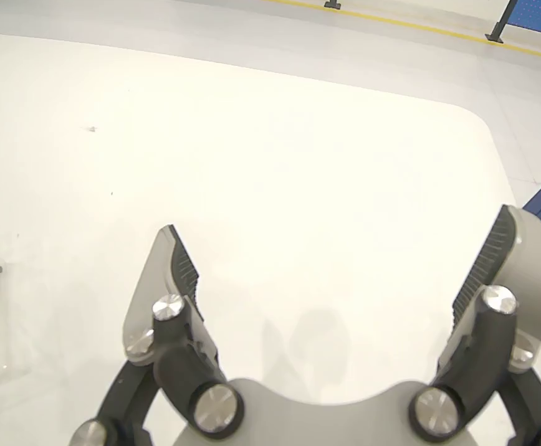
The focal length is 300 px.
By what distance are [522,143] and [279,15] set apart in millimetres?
2070

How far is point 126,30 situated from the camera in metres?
2.139

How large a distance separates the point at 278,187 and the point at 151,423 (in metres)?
0.203

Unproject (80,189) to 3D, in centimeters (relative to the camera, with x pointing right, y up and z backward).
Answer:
(-17.3, 3.1, -29.7)

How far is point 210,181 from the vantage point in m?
0.300

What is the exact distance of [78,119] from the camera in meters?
0.361

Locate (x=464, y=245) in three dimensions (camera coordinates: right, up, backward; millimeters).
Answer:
(178, -22, -248)

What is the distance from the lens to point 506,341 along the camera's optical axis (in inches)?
2.46

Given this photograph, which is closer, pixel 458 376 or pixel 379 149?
pixel 458 376

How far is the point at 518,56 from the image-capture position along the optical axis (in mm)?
2096

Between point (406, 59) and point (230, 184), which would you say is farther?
point (406, 59)

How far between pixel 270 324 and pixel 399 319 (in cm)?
9.6

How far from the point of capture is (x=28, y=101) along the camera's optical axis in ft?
1.271

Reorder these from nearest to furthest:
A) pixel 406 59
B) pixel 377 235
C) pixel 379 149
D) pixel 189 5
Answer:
pixel 377 235, pixel 379 149, pixel 406 59, pixel 189 5

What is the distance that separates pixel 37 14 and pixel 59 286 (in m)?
3.102

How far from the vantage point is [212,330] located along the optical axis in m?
0.216

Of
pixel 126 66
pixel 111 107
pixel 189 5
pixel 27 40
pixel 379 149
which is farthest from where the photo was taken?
pixel 189 5

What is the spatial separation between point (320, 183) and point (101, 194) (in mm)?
205

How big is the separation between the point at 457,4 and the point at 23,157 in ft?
10.498

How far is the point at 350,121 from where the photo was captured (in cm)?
35.6

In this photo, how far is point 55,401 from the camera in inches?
7.63

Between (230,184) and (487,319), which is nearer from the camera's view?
(487,319)

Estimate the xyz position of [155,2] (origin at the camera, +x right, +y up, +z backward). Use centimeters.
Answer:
(-93.9, 180.1, -244.7)
